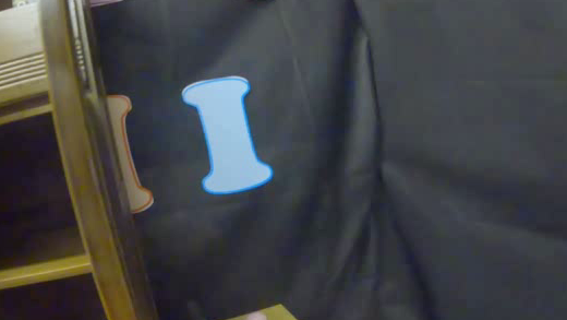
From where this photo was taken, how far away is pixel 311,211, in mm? 909 millimetres
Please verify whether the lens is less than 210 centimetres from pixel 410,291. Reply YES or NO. YES
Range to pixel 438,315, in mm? 885 millimetres
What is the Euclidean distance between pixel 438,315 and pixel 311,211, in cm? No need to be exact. 54 centimetres
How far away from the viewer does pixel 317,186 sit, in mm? 915 millimetres
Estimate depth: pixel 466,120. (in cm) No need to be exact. 77 centimetres
